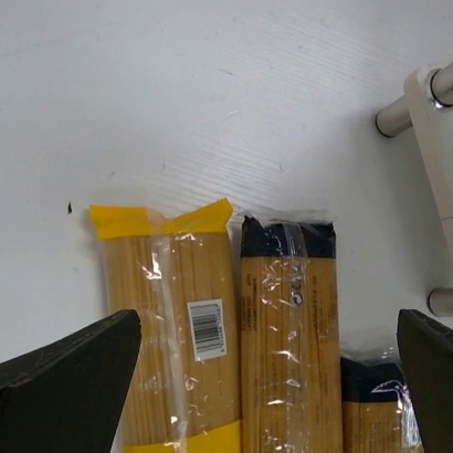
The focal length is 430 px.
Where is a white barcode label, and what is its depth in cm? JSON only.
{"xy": [207, 312], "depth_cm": 28.3}
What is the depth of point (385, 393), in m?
0.317
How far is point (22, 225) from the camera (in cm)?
26.8
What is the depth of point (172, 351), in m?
0.268
